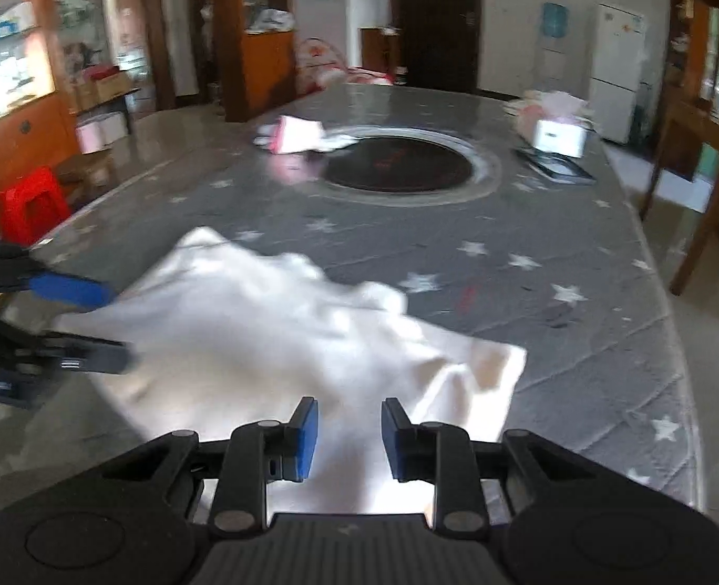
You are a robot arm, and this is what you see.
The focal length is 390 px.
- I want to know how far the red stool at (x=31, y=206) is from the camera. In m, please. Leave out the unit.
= 1.28
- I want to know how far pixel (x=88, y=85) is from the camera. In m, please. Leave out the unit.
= 2.75
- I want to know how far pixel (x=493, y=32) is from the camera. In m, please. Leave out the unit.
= 3.34
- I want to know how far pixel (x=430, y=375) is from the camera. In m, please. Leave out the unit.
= 0.20
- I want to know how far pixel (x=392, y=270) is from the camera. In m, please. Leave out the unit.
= 0.31
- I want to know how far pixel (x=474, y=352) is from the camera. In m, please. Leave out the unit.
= 0.22
